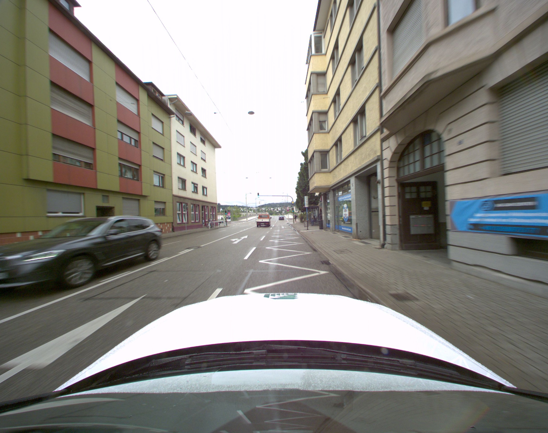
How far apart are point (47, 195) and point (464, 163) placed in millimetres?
18070

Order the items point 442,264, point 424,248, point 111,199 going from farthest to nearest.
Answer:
point 111,199 → point 424,248 → point 442,264

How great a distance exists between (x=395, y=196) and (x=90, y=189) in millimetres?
18114

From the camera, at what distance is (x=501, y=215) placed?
3807 millimetres

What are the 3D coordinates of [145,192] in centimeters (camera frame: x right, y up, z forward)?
(-1227, 212, 1900)

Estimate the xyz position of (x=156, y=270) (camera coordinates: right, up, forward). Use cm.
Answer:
(-351, -159, 595)

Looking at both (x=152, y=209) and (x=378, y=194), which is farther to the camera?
(x=152, y=209)

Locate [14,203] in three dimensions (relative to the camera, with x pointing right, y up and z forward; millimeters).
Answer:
(-12683, 571, 9891)

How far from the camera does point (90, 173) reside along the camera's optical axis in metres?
13.6

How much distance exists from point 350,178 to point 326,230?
24.2 feet

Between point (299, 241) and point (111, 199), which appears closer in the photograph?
point (299, 241)

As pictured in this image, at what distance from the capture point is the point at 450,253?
4.99 m

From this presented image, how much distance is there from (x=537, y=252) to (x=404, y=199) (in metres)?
4.37

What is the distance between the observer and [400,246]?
7.68 meters

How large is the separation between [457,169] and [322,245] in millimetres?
6234

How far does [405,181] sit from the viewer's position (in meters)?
7.75

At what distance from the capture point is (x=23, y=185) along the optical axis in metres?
10.2

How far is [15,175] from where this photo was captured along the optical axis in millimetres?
9932

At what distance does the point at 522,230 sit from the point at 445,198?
1725mm

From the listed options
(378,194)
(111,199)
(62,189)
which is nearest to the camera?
(378,194)

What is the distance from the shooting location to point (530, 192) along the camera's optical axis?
333 cm

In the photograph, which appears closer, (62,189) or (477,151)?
(477,151)

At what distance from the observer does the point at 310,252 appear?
8.50 meters
